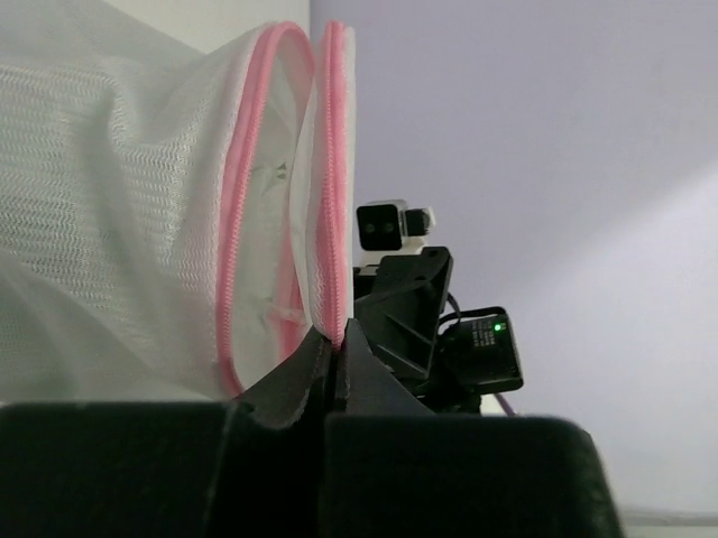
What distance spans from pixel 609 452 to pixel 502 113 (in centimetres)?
64.6

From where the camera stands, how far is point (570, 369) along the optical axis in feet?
2.61

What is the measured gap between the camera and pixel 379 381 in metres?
0.09

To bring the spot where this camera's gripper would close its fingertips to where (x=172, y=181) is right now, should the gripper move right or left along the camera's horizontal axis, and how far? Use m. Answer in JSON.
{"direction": "left", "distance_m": 0.058}

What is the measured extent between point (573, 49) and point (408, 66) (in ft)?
0.95

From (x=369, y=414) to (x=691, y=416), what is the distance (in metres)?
0.98

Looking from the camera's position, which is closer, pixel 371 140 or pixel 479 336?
pixel 479 336

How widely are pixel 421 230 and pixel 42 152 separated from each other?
27.9 centimetres

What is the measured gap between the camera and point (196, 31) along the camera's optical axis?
14.93 inches

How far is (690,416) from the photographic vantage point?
772mm

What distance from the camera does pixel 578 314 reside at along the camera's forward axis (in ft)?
2.59

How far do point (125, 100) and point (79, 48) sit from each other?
0.13 m

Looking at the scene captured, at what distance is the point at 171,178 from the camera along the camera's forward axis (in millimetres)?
151

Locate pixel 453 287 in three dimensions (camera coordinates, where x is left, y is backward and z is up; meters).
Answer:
(-0.179, -0.815, -0.029)

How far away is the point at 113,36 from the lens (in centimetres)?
28.0

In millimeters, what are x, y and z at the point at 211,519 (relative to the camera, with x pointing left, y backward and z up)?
(11, -32, -18)

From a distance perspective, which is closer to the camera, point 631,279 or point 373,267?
point 373,267

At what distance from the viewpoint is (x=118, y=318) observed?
0.16m

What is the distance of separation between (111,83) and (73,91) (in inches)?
0.54

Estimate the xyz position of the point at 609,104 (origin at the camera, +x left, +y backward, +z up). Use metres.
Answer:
(-0.443, -0.762, 0.293)

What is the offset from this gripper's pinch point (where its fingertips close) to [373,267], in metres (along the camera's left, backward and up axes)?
(-0.019, -0.216, 0.021)

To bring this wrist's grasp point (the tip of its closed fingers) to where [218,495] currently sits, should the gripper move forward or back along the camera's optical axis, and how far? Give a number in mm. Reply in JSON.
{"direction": "back", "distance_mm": 115}

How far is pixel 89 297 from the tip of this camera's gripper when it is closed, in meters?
0.10

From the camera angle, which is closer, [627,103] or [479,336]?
[479,336]

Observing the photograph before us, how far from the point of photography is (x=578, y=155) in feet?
2.54
